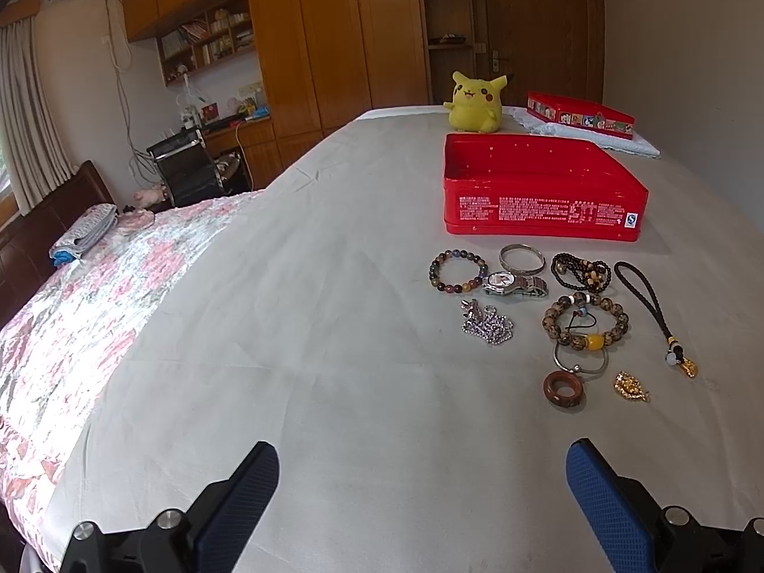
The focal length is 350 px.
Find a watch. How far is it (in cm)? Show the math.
Position in the image: (502, 282)
Edges: (483, 282), (546, 285)
Size in pixels = √((546 - 483)² + (285 - 282)²) = 63 px
True size ≈ 6.0 cm
Depth = focal length · true size / size in pixels = 350 · 6.0 / 63 = 33.3 cm
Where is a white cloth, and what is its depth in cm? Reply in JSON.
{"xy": [424, 538], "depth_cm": 17.7}
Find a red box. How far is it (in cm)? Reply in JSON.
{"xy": [533, 186], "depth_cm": 34.6}
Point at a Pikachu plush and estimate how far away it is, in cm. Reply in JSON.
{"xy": [476, 99], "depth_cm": 67.5}
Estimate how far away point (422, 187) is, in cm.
50.6
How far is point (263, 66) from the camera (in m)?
1.667
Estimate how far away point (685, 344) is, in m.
0.257
